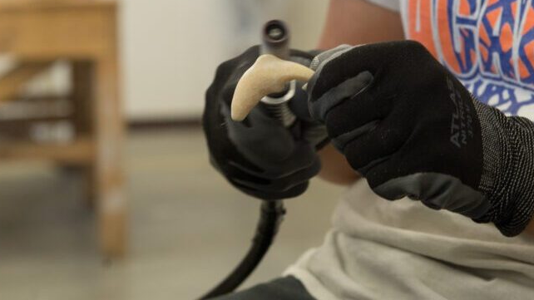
* **distance the glove cuff near x=508, y=169 to the black glove near x=427, y=133:** 85 millimeters.
* **lens-to-glove cuff near x=508, y=169 distance:** 1006 millimeters.
